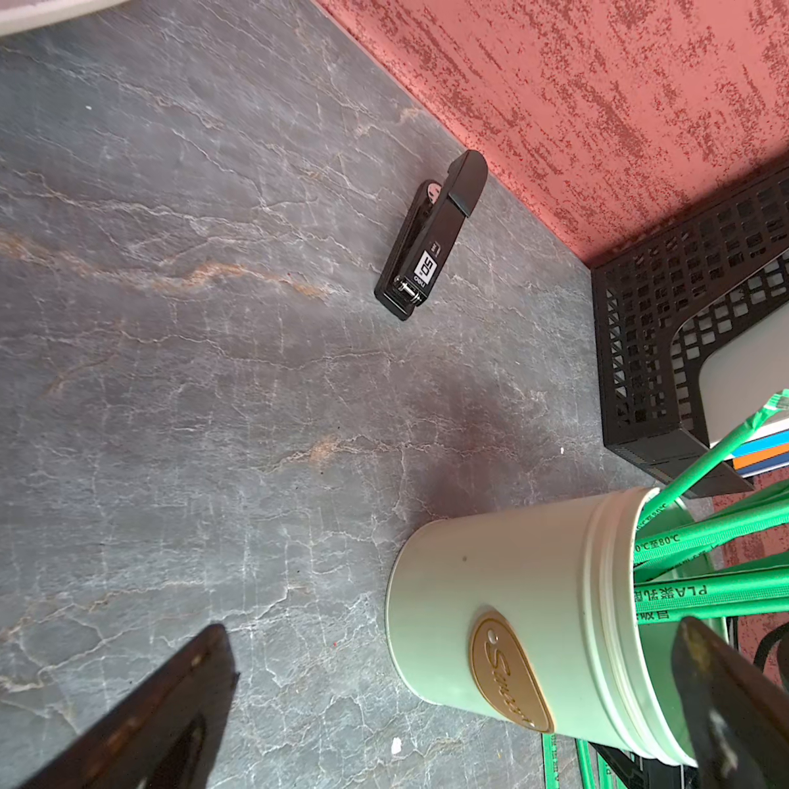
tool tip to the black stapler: 0.307 m
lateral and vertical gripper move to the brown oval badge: Right by 0.026 m, down by 0.124 m
